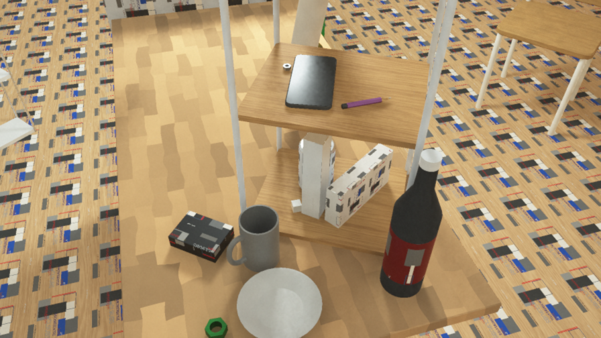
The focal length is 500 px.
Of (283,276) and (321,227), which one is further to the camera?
(321,227)

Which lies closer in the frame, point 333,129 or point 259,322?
point 333,129

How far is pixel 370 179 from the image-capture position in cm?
100.0

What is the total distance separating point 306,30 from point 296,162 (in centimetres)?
29.2

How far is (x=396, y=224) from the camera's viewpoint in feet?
2.586

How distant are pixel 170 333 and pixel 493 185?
179.1cm

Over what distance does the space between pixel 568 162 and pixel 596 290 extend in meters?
0.724

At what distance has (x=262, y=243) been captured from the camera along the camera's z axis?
0.868 m

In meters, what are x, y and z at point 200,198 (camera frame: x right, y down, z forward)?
(-0.211, 0.062, 1.061)

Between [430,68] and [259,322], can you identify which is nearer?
[259,322]

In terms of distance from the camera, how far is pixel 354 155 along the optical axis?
1166mm

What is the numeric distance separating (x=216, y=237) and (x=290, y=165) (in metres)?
0.258

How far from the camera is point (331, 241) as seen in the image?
966 millimetres

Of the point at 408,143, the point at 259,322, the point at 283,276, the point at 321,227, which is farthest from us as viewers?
the point at 321,227

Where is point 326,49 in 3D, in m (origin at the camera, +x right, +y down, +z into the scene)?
(0.050, -0.228, 0.964)

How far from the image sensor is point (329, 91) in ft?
2.773

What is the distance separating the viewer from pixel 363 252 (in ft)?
3.149

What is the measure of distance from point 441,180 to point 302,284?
1.526m

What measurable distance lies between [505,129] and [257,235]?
6.723 ft

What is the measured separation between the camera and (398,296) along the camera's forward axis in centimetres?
88.6

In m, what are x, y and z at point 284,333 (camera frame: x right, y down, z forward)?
(-0.026, 0.270, 0.823)

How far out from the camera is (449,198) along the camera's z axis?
7.165 ft

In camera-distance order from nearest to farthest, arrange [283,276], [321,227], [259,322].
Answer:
[259,322], [283,276], [321,227]
